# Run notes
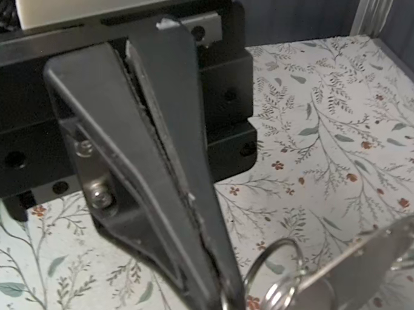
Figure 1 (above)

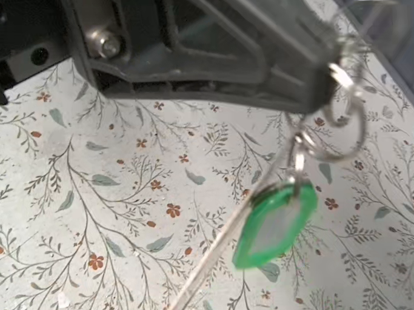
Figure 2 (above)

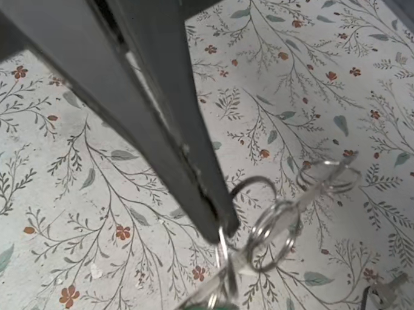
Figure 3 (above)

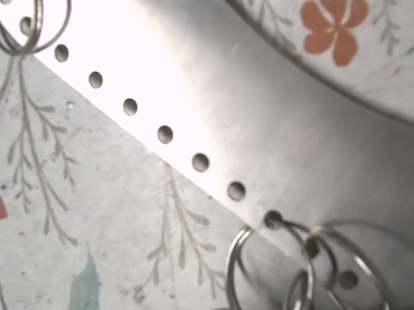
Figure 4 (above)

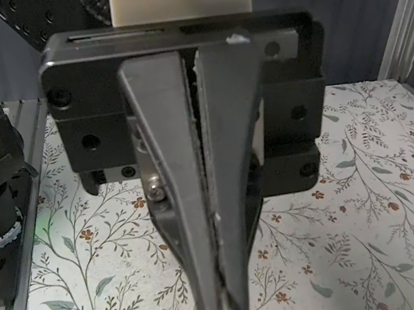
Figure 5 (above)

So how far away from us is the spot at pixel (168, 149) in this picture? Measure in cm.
11.4
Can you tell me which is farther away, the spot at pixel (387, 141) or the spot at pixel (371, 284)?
spot at pixel (387, 141)
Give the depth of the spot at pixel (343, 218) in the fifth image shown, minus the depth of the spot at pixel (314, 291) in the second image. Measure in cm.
9.5
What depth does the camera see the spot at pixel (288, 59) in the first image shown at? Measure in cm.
76.0
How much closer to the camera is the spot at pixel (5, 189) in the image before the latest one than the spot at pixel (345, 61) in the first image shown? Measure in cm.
65.0
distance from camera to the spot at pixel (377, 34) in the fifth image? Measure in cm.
84.4
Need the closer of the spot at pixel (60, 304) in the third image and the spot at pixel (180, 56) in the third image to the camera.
spot at pixel (180, 56) in the third image
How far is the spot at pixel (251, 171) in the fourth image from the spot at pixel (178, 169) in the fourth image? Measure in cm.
1.8
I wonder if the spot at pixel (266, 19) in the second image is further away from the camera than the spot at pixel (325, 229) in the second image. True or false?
false
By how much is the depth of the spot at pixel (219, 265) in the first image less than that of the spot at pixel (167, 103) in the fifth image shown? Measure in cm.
3.0
